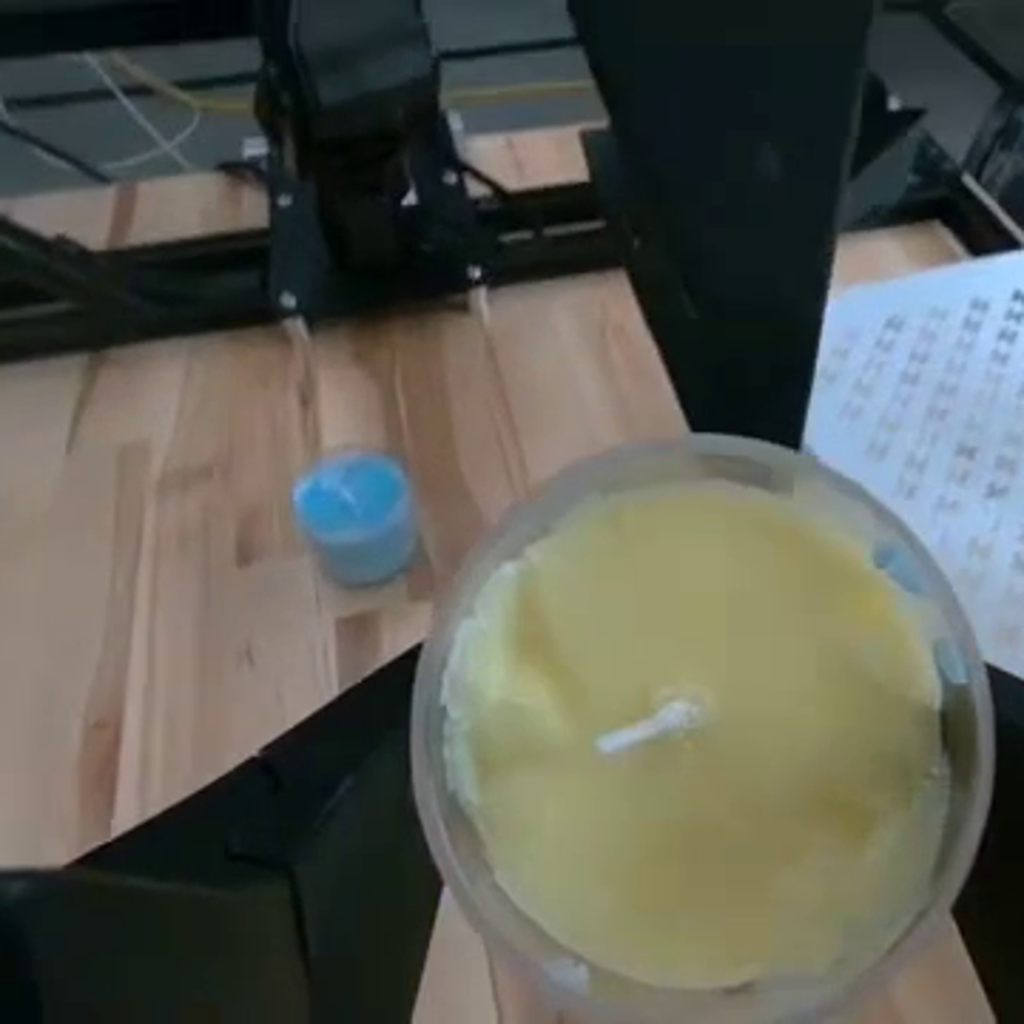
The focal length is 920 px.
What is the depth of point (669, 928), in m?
0.077
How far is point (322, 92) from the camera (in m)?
0.442
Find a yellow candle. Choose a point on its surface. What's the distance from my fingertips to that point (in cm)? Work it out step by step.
Where the fingertips would meet: at (698, 672), depth ~ 10.9 cm
Yellow candle: at (692, 726), depth ~ 8.0 cm
Ahead = object depth - fingertip depth = 8.0 - 10.9 = -2.9 cm
Right of the fingertips ~ -0.3 cm
Down from the fingertips ~ 0.0 cm
Distance = sqrt(ahead**2 + right**2 + down**2) = sqrt((-2.9)**2 + (-0.3)**2 + 0.0**2) = 2.9 cm
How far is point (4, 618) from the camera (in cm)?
41.0
